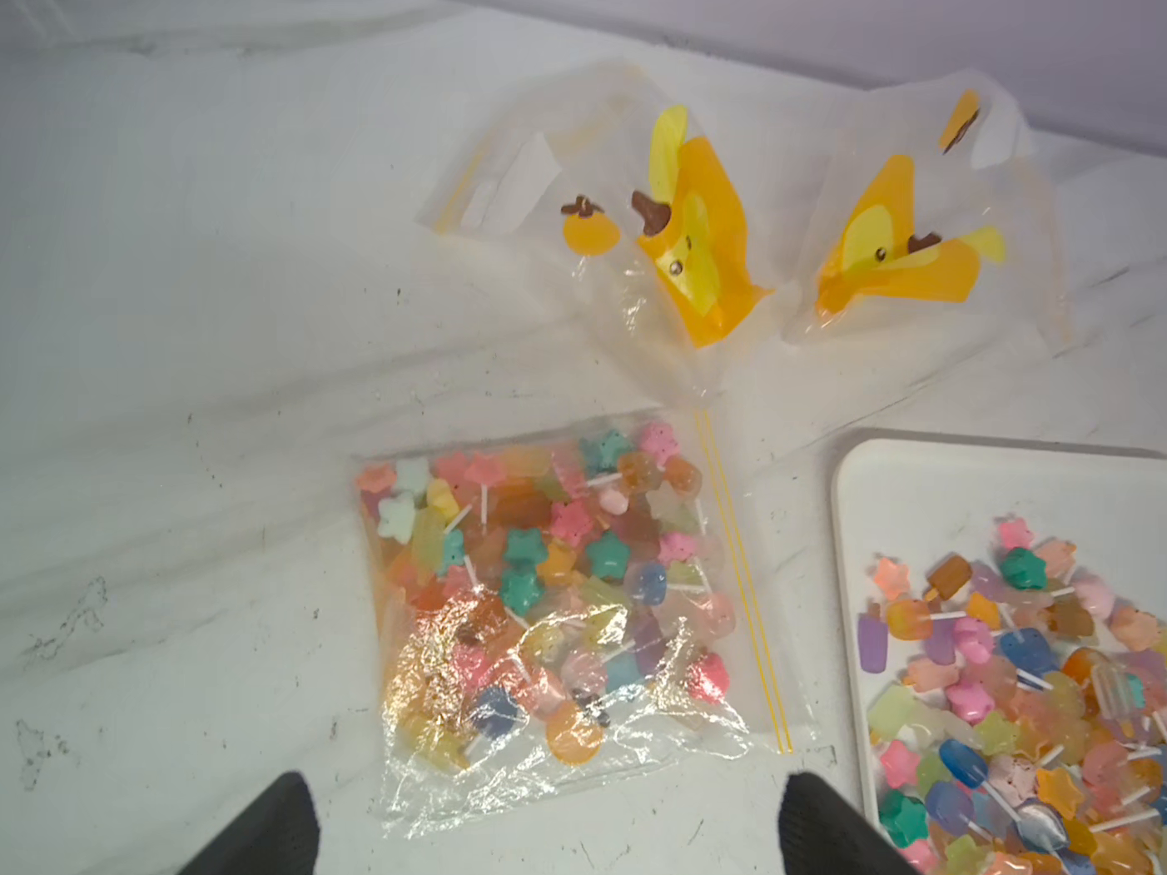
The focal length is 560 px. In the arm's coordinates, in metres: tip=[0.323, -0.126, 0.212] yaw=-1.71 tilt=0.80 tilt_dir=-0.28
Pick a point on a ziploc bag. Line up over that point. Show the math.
Ziploc bag: pixel (567, 604)
Spot straight below the gripper: (502, 728)
Gap right in the image ≈ 0.031 m
Gap up in the image ≈ 0.055 m
Image right, in the arm's axes = (cos(yaw), sin(yaw)) = (cos(-1.71), sin(-1.71)) = (-0.139, -0.990)
Image up, in the arm's axes = (-sin(yaw), cos(yaw)) = (0.990, -0.139)
Move = gap right × image right + gap up × image up = 0.031 × (-0.139, -0.990) + 0.055 × (0.990, -0.139) = (0.050, -0.038) m
Goal = tip + move = (0.323, -0.126) + (0.050, -0.038) = (0.373, -0.164) m
Distance to move = √(0.050² + (-0.038)²) = 0.063 m
Lined up already (within 0.02 m)? 0.063 ≥ 0.02, so no
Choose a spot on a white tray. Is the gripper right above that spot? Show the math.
White tray: pixel (916, 496)
Spot straight below the gripper: (502, 728)
Gap right in the image ≈ 0.243 m
Gap up in the image ≈ 0.119 m
Image right, in the arm's axes = (cos(yaw), sin(yaw)) = (cos(-1.71), sin(-1.71)) = (-0.139, -0.990)
Image up, in the arm's axes = (-sin(yaw), cos(yaw)) = (0.990, -0.139)
Move = gap right × image right + gap up × image up = 0.243 × (-0.139, -0.990) + 0.119 × (0.990, -0.139) = (0.084, -0.257) m
Goal = tip + move = (0.323, -0.126) + (0.084, -0.257) = (0.407, -0.383) m
Distance to move = √(0.084² + (-0.257)²) = 0.270 m
Lined up (within 0.02 m)? 0.270 ≥ 0.02, so no
